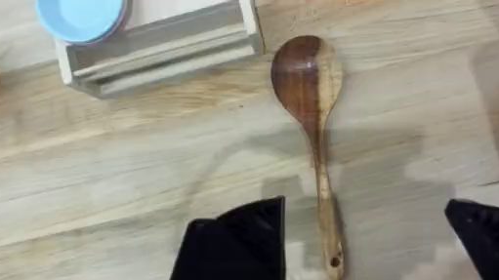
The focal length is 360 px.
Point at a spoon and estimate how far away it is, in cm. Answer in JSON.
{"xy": [315, 116], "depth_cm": 35.0}
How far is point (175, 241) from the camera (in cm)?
36.5
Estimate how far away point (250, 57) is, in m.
0.363
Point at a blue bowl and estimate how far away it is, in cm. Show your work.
Position in the image: (80, 15)
Endpoints: (40, 22), (122, 22)
Size in pixels = 122 − 40 = 82 px
Real size ≈ 7.1 cm
Distance from the camera = focal length × real size / size in pixels = 360 × 7.1 / 82 = 31.2 cm
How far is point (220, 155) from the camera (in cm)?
36.5
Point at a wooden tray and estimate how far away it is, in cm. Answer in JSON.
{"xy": [163, 49], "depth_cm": 33.0}
